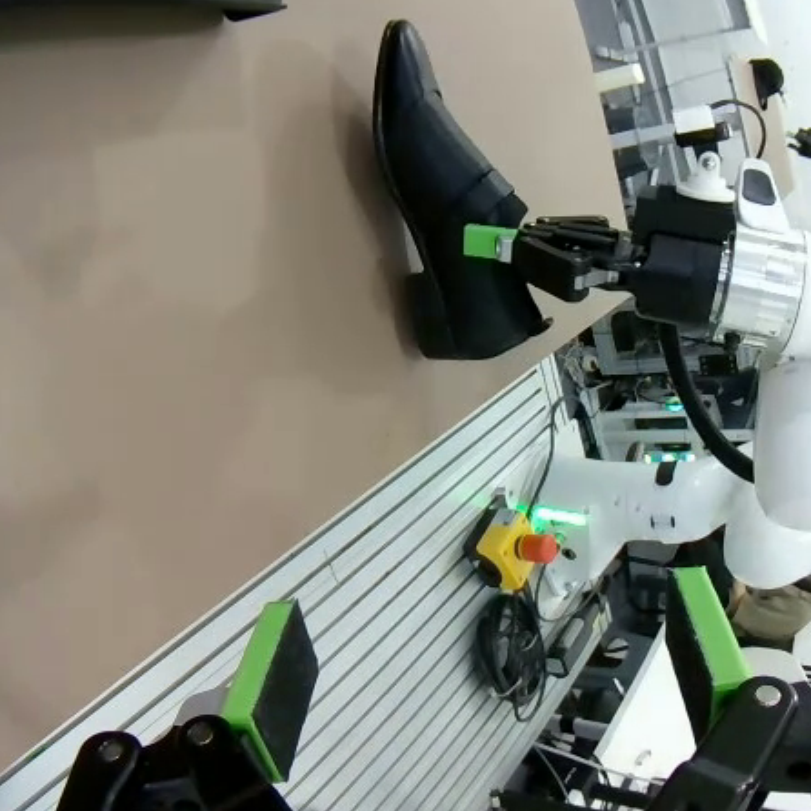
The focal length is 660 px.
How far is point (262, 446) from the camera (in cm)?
41.8
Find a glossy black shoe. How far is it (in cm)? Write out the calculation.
Pixel: (470, 304)
Edge pixels: (395, 199), (502, 176)
Size in pixels = sqrt((502 - 395)^2 + (199 - 176)^2) = 109 px
Actual size: about 8.2 cm
Depth = focal length * actual size / size in pixels = 660 * 8.2 / 109 = 49.7 cm
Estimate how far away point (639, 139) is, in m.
2.436
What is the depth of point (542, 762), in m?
0.961
